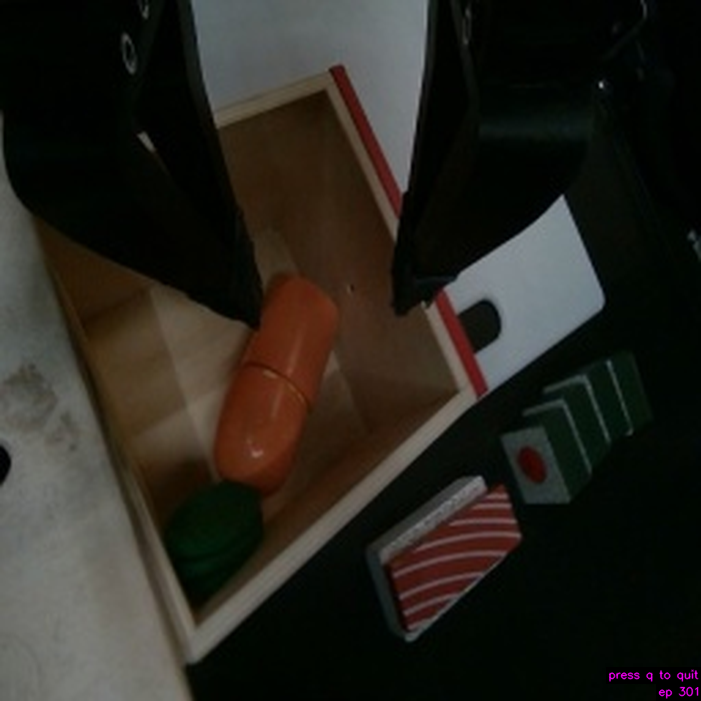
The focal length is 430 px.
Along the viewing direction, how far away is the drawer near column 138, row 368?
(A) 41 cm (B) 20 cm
B
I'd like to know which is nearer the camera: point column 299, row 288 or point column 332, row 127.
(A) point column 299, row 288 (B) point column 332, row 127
B
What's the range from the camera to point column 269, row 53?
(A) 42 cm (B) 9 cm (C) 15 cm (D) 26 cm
D
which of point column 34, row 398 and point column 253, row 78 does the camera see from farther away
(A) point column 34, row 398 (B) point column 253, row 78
B
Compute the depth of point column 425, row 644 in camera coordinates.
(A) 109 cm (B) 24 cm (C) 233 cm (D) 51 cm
B
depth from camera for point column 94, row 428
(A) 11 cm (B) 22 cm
A
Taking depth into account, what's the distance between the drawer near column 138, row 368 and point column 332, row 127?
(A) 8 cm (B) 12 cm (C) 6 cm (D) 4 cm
B
